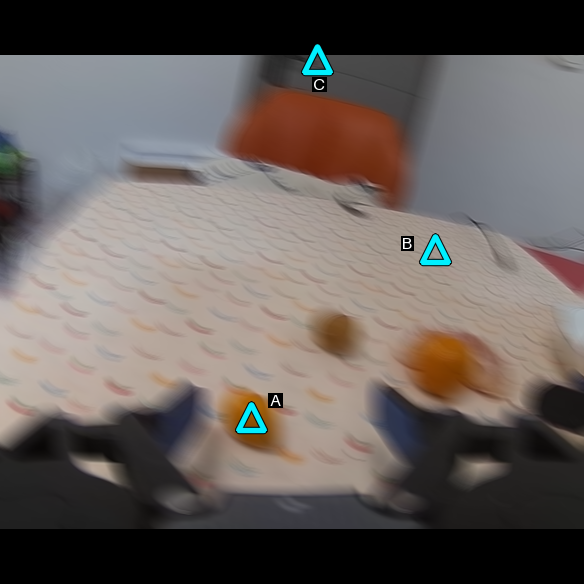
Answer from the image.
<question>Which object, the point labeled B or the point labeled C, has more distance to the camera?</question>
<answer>point labeled C</answer>
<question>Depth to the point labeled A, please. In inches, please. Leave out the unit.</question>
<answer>6.6</answer>
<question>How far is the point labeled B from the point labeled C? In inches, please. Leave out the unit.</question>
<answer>56.0</answer>
